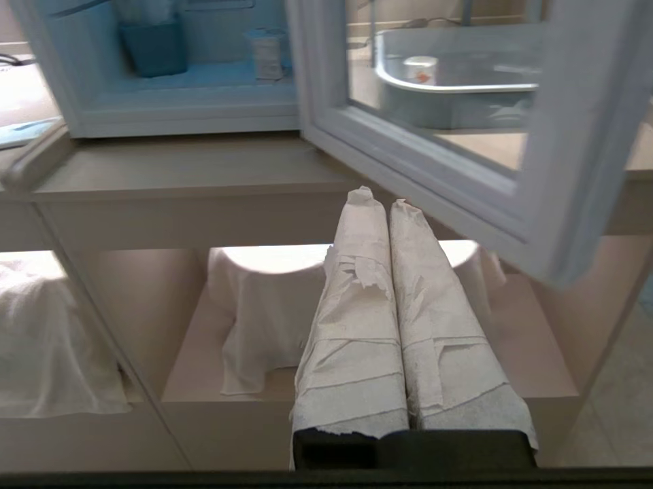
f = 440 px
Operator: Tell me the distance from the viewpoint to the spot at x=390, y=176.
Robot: Approximately 17.5 in
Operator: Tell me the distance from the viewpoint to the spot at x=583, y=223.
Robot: Approximately 11.5 in
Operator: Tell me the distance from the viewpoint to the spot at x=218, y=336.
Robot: Approximately 39.1 in
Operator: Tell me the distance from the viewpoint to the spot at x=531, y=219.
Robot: Approximately 12.6 in
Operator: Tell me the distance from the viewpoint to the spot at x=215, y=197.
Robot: Approximately 21.8 in
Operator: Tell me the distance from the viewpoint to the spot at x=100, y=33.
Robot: Approximately 25.7 in
